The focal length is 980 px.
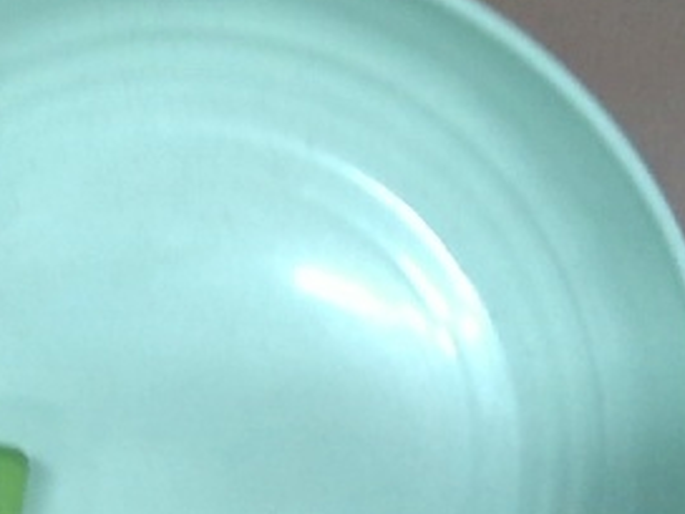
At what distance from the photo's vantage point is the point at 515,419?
0.198 m

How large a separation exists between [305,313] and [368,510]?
0.135 feet

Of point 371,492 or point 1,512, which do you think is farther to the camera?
point 371,492

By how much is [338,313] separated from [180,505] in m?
0.048

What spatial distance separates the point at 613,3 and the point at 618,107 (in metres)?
0.020

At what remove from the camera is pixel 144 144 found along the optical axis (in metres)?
0.179

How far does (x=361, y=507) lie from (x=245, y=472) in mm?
24

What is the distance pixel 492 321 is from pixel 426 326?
0.042 ft

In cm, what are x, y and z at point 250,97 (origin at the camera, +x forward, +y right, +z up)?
(18.1, -1.7, 2.9)

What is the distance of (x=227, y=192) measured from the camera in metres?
0.184

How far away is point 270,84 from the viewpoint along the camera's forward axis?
18.1 cm

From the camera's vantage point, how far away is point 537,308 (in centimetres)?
19.5

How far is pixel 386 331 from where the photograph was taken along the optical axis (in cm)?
19.2

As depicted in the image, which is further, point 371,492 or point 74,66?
point 371,492

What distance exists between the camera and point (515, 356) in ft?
0.645

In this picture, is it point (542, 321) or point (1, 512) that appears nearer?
point (1, 512)

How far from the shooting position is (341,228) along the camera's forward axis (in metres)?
0.189

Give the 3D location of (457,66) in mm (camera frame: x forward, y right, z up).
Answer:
(181, 19, 33)

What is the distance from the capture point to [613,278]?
0.627ft

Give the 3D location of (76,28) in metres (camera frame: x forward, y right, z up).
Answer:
(0.167, -0.046, 0.039)

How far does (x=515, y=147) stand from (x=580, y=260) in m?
0.025
